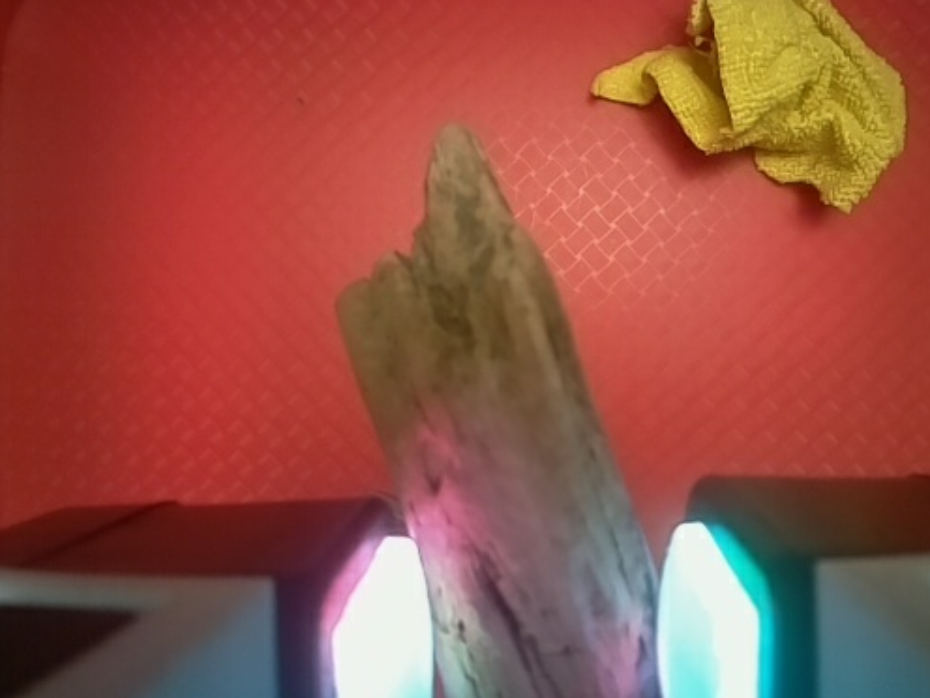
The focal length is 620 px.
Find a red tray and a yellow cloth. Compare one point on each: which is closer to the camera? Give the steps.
Red tray: at (209, 74), depth: about 22.1 cm
Yellow cloth: at (777, 77), depth: about 17.3 cm
Comparison: 17.3 < 22.1
Closer: yellow cloth
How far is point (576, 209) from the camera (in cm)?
21.9
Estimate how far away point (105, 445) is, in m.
0.226
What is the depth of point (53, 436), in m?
0.226
